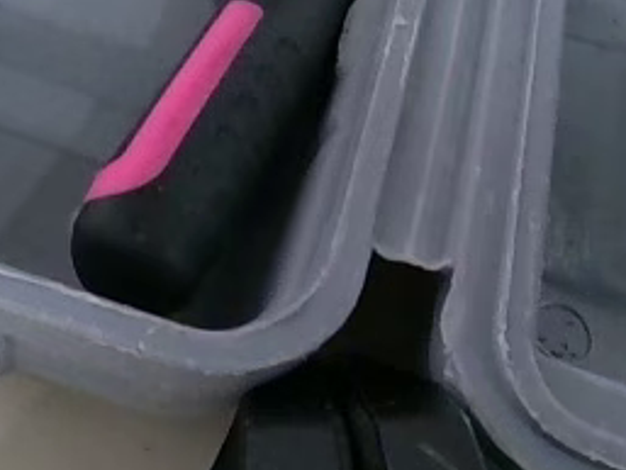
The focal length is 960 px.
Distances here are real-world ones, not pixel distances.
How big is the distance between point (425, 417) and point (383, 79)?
0.106 ft

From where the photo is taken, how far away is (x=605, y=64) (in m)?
0.130

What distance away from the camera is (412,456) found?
0.234ft

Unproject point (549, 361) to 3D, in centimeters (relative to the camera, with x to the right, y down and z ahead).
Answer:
(1.9, 1.1, 8.0)

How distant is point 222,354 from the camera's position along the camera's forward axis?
7.5 cm

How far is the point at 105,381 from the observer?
0.081 meters

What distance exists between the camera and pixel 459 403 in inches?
3.03

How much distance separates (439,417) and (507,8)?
47 mm

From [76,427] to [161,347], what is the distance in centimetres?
2.7

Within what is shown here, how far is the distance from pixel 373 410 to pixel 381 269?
1.3 centimetres

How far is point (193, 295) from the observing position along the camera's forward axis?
8.5 centimetres

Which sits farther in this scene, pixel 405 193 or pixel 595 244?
pixel 595 244

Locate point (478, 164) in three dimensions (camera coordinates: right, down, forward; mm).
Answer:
(15, -6, 89)

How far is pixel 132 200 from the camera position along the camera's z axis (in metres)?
0.081

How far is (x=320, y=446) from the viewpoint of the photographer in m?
0.074

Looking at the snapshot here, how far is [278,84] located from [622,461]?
45mm

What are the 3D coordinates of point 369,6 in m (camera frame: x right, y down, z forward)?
(0.006, -0.023, 0.101)

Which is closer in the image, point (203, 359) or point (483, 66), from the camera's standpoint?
point (203, 359)

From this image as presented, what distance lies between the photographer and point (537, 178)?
90mm

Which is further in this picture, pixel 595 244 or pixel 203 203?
pixel 595 244
